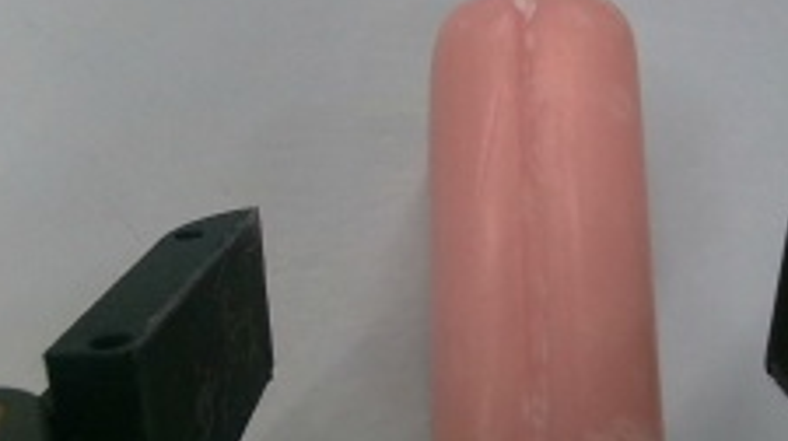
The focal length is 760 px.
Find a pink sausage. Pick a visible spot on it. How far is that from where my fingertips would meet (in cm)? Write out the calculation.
Where the fingertips would meet: at (506, 247), depth ≈ 10.8 cm
Pink sausage: at (541, 271), depth ≈ 9.5 cm
Ahead = object depth - fingertip depth = 9.5 - 10.8 = -1.3 cm
Right of the fingertips ≈ 0.4 cm
Down from the fingertips ≈ 0.3 cm
Straight-line distance = √(ahead² + right² + down²) = √((-1.3)² + 0.4² + 0.3²) = 1.4 cm
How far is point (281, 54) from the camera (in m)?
0.159
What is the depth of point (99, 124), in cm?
15.4
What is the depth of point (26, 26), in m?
0.158
